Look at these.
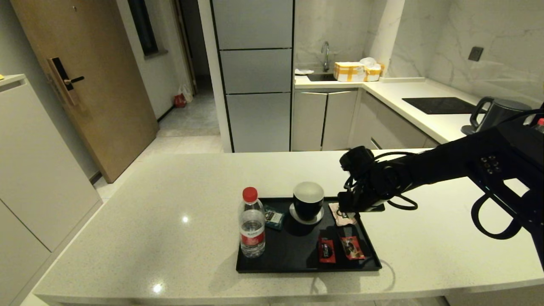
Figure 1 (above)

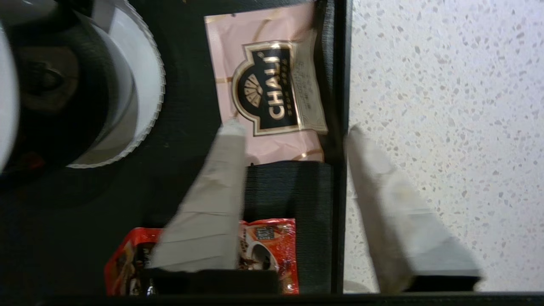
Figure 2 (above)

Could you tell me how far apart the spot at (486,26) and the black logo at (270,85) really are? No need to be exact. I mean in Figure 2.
133 millimetres.
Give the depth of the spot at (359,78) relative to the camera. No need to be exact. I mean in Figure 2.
167 millimetres.
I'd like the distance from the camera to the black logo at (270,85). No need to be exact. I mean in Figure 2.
160 millimetres.
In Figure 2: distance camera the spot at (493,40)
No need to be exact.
162 millimetres.
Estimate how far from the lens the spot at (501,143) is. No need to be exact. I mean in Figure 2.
174 millimetres.
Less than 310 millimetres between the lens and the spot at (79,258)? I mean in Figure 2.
Yes.
